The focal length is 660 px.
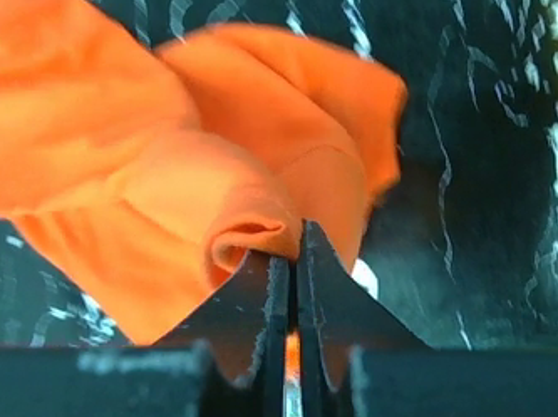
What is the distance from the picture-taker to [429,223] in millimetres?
358

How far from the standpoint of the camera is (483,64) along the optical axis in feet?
1.13

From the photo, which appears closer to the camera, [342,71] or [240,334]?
[240,334]

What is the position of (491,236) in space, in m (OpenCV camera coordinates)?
(0.113, 0.015, 0.348)

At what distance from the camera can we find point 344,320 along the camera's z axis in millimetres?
89

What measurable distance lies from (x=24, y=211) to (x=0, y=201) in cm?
1.3

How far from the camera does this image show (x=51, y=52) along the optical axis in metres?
0.35

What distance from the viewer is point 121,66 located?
1.190ft

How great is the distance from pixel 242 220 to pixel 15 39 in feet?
0.91

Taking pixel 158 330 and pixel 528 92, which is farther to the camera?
pixel 158 330

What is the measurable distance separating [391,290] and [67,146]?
0.628 feet

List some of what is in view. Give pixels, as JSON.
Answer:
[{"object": "cloth", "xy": [176, 159]}]

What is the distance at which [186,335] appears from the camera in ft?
0.28

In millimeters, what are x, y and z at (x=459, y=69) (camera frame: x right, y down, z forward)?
(98, -75, 348)

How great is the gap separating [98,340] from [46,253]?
6.5 cm

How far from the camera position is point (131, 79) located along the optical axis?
14.07 inches

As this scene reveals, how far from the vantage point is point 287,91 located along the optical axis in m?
0.36

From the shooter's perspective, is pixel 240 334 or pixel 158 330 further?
pixel 158 330
